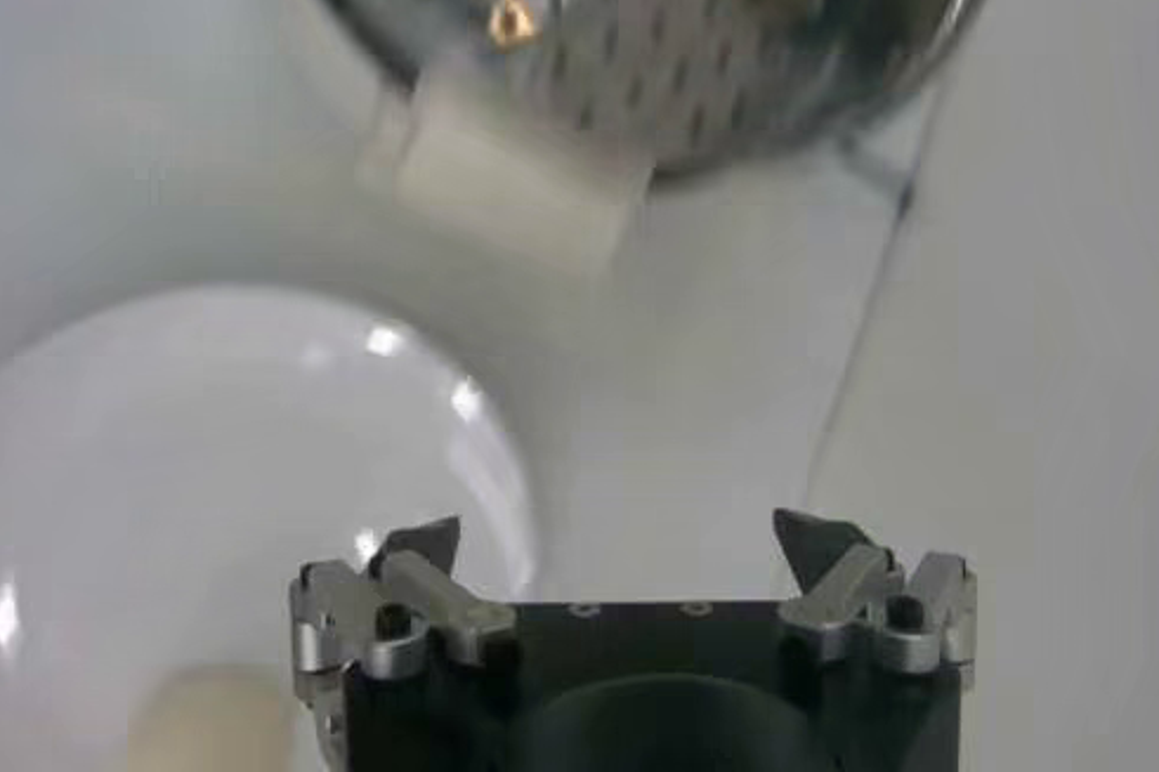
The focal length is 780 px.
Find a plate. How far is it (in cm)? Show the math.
Position in the image: (206, 494)
Edge pixels: (85, 319), (233, 662)
Span in the image = √((233 - 85)² + (662 - 319)²) = 374 px
Actual span ≈ 19.5 cm
Depth = focal length · actual span / span in the image = 780 · 19.5 / 374 = 40.7 cm
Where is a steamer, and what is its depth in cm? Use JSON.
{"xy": [629, 22], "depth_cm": 32.4}
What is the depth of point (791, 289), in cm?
54.6
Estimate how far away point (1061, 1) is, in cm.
61.3
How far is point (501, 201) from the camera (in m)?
0.259
